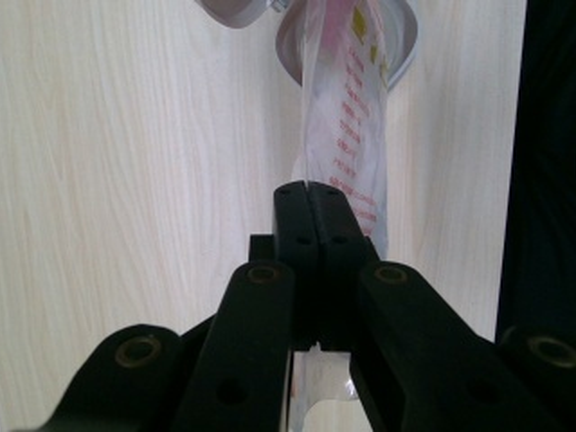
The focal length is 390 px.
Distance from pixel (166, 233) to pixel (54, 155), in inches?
roughly 5.7 inches
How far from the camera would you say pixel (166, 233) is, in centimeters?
roughly 39.2 centimeters
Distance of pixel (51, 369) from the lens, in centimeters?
roughly 46.9 centimeters
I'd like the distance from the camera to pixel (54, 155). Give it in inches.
roughly 15.8 inches
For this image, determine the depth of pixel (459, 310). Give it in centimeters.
roughly 34.5 centimeters
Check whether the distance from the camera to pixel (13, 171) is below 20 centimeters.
no
